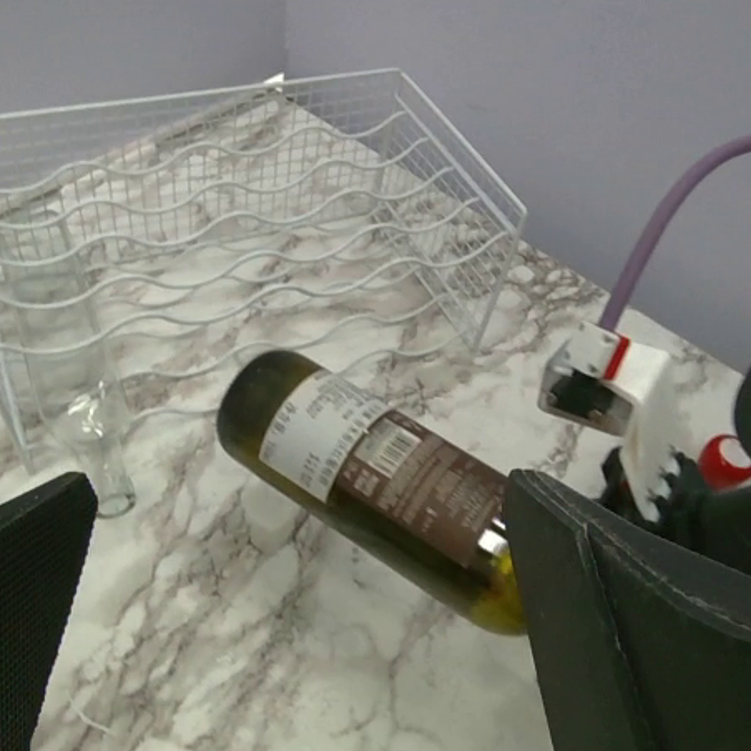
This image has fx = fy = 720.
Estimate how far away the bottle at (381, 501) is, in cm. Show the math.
True size ≈ 7.0 cm
Edge pixels: (355, 542), (428, 429)
Size in the image = √((428 − 355)² + (542 − 429)²) = 135 px
Distance from the camera = focal length × true size / size in the image = 720 × 7.0 / 135 = 37.3 cm
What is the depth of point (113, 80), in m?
0.697
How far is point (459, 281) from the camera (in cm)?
67.5
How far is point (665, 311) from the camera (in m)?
0.708
